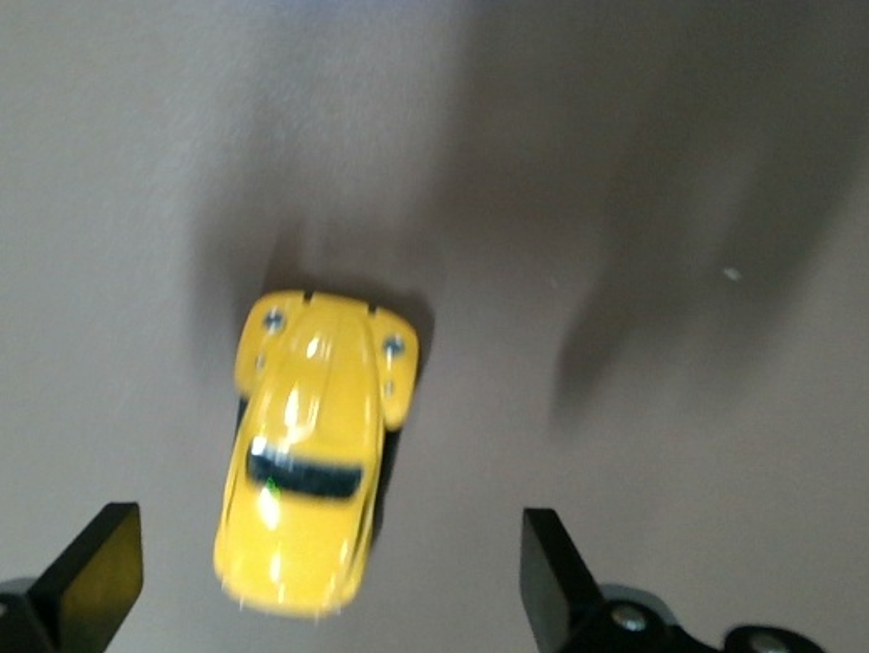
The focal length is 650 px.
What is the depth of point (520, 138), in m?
0.157
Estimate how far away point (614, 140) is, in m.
0.155
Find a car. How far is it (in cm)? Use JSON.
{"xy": [306, 450], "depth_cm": 15.8}
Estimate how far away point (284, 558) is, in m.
0.163
